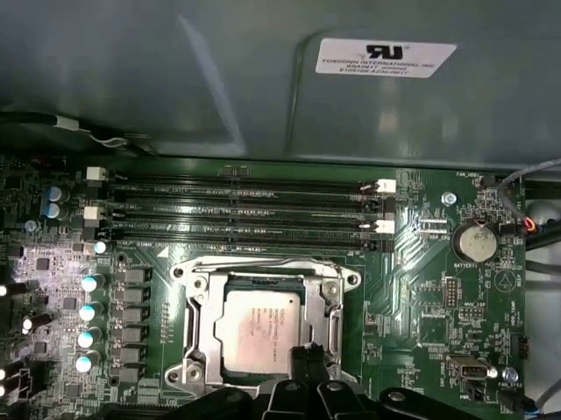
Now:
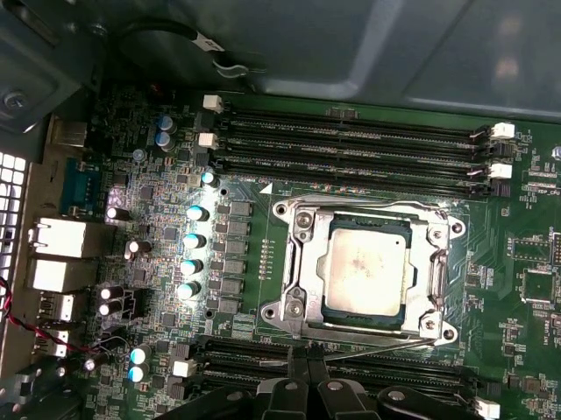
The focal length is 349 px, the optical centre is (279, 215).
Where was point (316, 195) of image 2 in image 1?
[211, 256]
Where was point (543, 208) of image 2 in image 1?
[435, 254]
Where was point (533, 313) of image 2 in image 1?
[429, 357]
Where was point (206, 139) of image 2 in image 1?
[91, 213]
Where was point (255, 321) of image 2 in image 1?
[160, 385]
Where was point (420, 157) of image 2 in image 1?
[313, 210]
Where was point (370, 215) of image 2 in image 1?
[264, 275]
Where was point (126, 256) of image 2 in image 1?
[24, 331]
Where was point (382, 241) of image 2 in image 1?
[276, 300]
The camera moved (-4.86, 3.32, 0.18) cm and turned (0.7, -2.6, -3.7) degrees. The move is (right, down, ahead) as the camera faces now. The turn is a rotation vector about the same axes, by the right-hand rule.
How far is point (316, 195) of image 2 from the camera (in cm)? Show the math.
Same point in image 1: (211, 256)
Lens distortion: small
With the camera's turn undone = (211, 256) rotated by (-0.7, 2.6, 3.7) degrees = (225, 256)
Parallax in x = 225 - 316 = -91 px
Pixels from centre = 225 - 279 = -54 px
Depth = (focal length * move right - pixels from centre * move ahead) / parallax = (349 * (-4.86) - (-54) * 0.18) / (-91) = (-1696.14 - (-9.72)) / (-91) = -1686.42 / (-91) = 18.5 cm
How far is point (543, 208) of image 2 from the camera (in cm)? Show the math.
Same point in image 1: (435, 254)
Lens distortion: small
With the camera's turn undone = (435, 254) rotated by (-0.7, 2.6, 3.7) degrees = (452, 270)
Parallax in x = 452 - 543 = -91 px
Pixels from centre = 452 - 279 = 173 px
Depth = (focal length * move right - pixels from centre * move ahead) / parallax = (349 * (-4.86) - 173 * 0.18) / (-91) = (-1696.14 - 31.14) / (-91) = -1727.28 / (-91) = 19.0 cm
